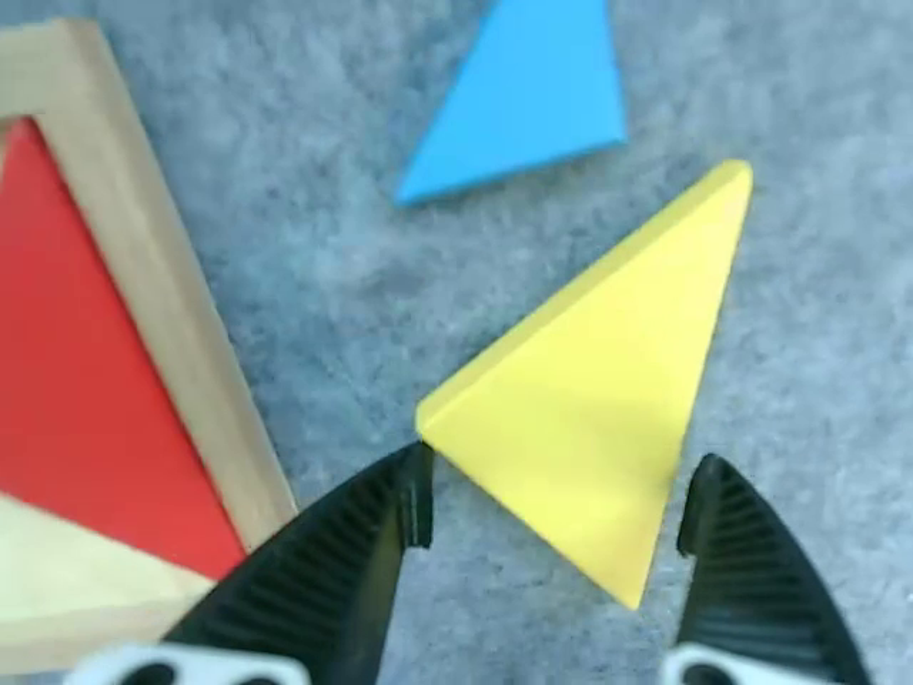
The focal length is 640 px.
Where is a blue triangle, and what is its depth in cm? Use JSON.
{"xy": [531, 93], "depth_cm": 8.6}
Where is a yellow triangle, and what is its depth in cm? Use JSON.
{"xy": [599, 378], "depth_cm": 10.8}
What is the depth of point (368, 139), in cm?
9.8
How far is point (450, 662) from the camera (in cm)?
15.8
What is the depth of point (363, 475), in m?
0.106
